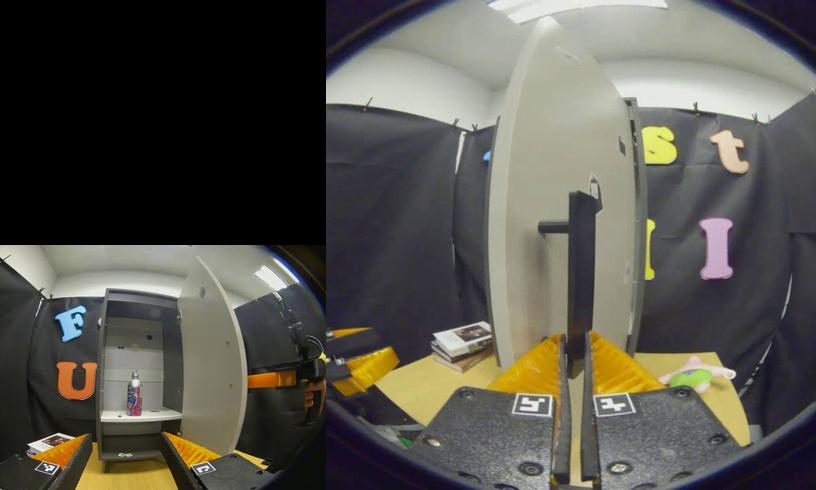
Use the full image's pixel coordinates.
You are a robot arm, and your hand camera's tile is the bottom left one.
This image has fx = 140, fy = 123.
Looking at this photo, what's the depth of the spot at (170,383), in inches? 28.2 inches
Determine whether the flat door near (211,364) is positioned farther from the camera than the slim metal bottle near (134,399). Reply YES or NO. NO
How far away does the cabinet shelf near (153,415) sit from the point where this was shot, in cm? 53.0 centimetres
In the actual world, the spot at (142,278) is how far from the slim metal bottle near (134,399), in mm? 1742 millimetres
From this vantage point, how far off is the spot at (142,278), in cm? 144.0 centimetres
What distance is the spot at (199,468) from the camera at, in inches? 2.8 inches
